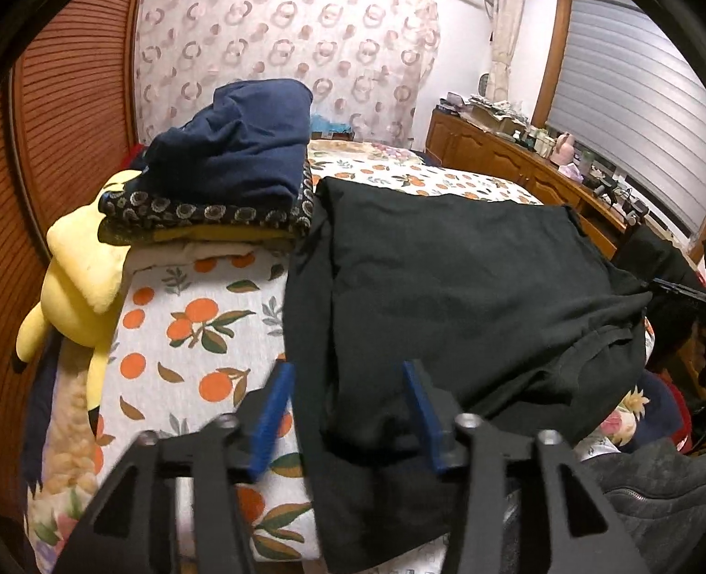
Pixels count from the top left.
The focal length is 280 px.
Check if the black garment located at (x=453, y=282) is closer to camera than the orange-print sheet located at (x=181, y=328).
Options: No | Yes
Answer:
No
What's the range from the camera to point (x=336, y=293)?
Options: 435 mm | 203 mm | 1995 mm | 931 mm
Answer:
203 mm
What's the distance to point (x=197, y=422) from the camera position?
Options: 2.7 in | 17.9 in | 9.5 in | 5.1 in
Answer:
5.1 in
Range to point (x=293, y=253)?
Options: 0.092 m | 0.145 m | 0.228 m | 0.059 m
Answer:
0.228 m
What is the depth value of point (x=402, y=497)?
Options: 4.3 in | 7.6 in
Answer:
4.3 in
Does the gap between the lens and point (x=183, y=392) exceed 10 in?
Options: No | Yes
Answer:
No
